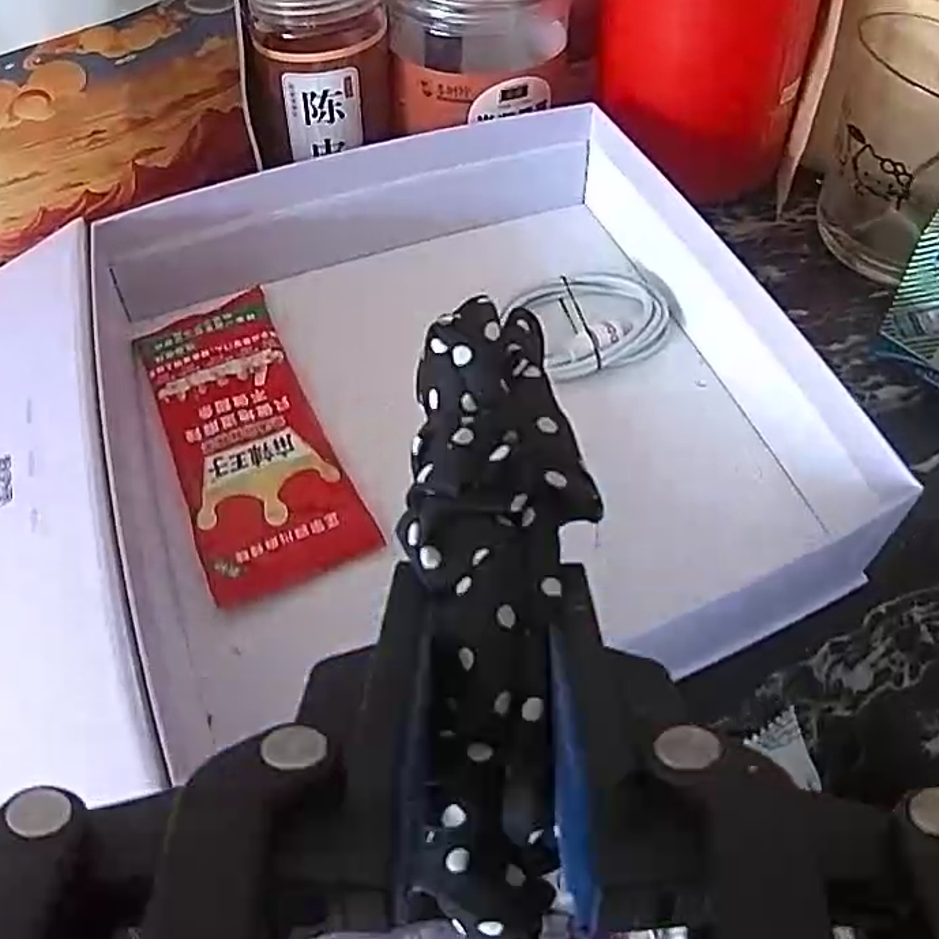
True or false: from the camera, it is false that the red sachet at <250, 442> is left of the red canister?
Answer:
false
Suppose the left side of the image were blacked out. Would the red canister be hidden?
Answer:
no
